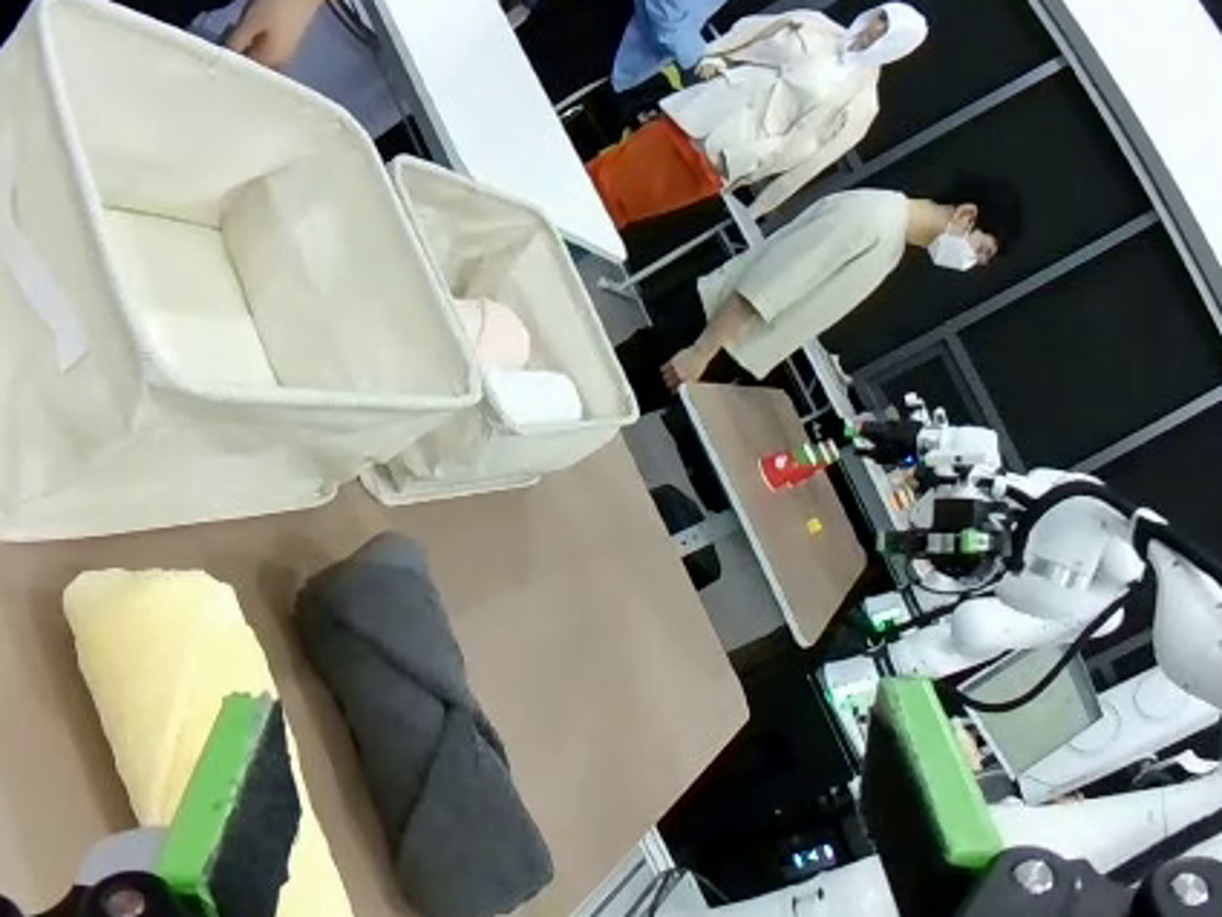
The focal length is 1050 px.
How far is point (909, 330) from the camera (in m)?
4.39
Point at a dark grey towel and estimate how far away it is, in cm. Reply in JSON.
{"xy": [410, 725], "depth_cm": 52.2}
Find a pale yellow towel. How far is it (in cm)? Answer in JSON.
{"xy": [151, 681], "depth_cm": 39.3}
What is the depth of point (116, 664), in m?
0.40
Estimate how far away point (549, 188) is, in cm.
151.1
